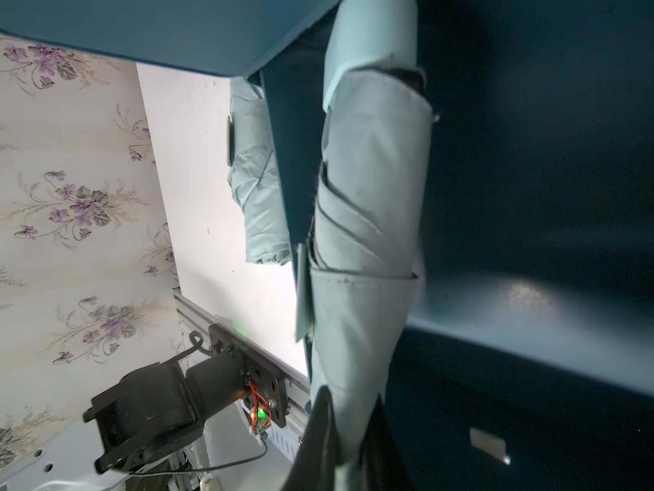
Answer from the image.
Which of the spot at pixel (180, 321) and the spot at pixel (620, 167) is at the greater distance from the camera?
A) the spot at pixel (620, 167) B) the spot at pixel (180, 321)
B

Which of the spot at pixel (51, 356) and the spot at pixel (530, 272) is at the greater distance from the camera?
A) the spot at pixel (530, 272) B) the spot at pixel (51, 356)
B

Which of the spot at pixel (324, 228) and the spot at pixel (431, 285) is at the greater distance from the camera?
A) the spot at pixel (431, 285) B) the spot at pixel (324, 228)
A

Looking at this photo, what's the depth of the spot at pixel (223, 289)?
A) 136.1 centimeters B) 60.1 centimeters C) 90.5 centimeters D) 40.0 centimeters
D

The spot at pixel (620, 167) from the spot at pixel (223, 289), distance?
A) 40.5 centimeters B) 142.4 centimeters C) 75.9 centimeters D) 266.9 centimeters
A

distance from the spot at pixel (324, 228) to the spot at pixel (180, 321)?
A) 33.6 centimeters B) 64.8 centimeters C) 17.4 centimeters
B

